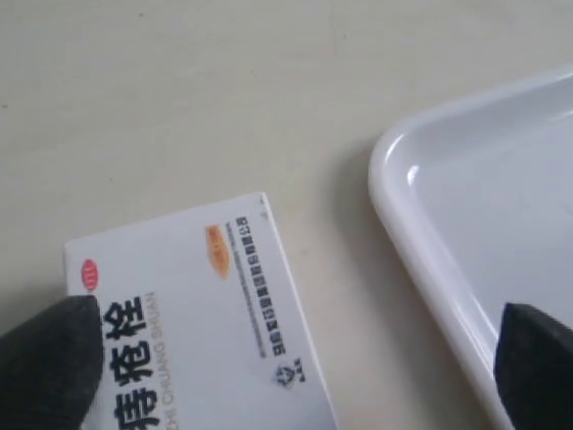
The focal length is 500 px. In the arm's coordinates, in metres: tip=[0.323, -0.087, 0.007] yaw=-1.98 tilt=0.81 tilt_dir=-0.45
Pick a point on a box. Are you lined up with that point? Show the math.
Box: pixel (200, 327)
Where the gripper would land if lowered vertically: (301, 359)
Offset right in the image ≈ -0.026 m
Offset up in the image ≈ 0.002 m
Image right, in the arm's axes = (cos(yaw), sin(yaw)) = (cos(-1.98), sin(-1.98)) = (-0.398, -0.917)
Image up, in the arm's axes = (-sin(yaw), cos(yaw)) = (0.917, -0.398)
Move = offset right × image right + offset up × image up = -0.026 × (-0.398, -0.917) + 0.002 × (0.917, -0.398) = (0.012, 0.023) m
Goal = tip + move = (0.323, -0.087) + (0.012, 0.023) = (0.335, -0.064) m
Length of the move = √(0.012² + 0.023²) = 0.026 m
Lined up (within 0.02 m)? 0.026 ≥ 0.02, so no
